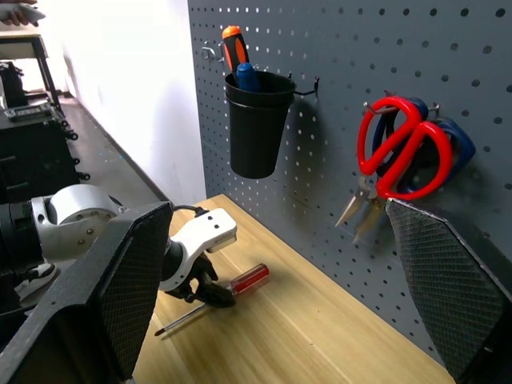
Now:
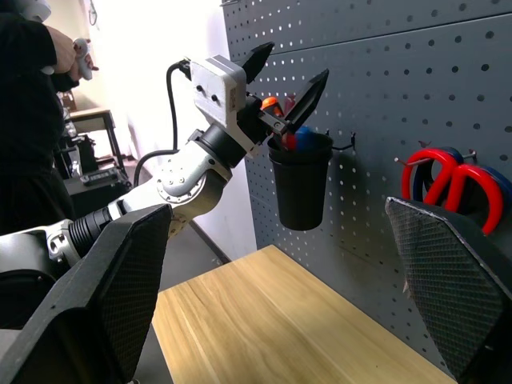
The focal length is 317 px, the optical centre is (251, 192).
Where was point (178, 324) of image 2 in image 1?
hidden
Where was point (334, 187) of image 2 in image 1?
[291, 136]
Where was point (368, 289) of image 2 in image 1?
[316, 239]
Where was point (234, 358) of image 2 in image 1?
[180, 306]
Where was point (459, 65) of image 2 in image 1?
[438, 8]
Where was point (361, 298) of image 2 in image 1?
[308, 248]
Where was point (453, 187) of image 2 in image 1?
[415, 140]
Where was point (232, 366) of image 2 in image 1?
[178, 314]
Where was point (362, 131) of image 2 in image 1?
[327, 76]
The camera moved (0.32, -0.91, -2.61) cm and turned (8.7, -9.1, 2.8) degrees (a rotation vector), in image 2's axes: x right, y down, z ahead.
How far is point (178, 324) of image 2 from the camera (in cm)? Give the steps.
Same point in image 1: hidden, so can't triangulate
Depth ≈ 53.5 cm
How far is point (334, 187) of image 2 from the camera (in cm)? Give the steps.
Same point in image 1: (291, 136)
Lens distortion: small
With the camera's turn undone = (291, 136) rotated by (-8.7, 9.1, -2.8) degrees = (341, 181)
Parallax in x = 341 − 334 = 7 px, too small to triangulate
Depth ≈ 47.2 cm
